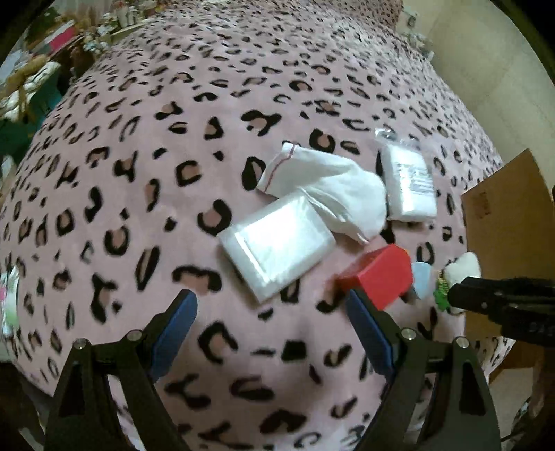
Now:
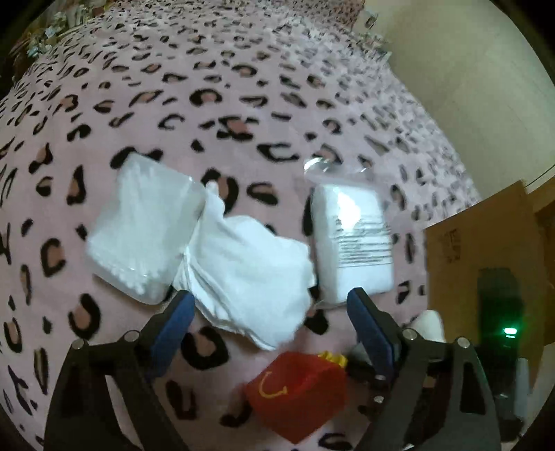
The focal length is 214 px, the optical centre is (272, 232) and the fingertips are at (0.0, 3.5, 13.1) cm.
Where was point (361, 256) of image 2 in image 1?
[414, 187]
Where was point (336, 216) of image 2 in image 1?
[397, 162]
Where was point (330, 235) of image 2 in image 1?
[394, 173]
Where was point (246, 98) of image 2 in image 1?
[327, 89]
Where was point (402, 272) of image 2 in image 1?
[445, 219]
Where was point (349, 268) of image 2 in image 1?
[407, 193]
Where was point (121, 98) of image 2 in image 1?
[233, 79]
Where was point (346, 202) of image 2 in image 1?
[403, 155]
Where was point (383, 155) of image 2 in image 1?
[427, 136]
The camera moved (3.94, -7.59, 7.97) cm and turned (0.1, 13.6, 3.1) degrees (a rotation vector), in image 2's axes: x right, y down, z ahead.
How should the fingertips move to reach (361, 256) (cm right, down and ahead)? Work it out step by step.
In image 1: (414, 187)
Lens distortion: too large to triangulate
Depth by eye ≈ 15.2 cm
Right of the camera ≈ 6.8 cm
Down from the camera ≈ 1.8 cm
From the fingertips = (right, down, depth) − fingertips = (6.8, 1.8, 15.2) − (0.0, 3.5, 13.1) = (6.8, -1.7, 2.1) cm
If I closed now, would that point be between the fingertips? no
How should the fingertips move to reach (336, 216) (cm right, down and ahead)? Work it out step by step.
In image 1: (397, 162)
Lens distortion: too large to triangulate
Depth by eye ≈ 15.8 cm
Right of the camera ≈ 4.9 cm
Down from the camera ≈ -1.2 cm
From the fingertips = (right, down, depth) − fingertips = (4.9, -1.2, 15.8) − (0.0, 3.5, 13.1) = (4.9, -4.7, 2.7) cm
If I closed now, would that point be between the fingertips? no
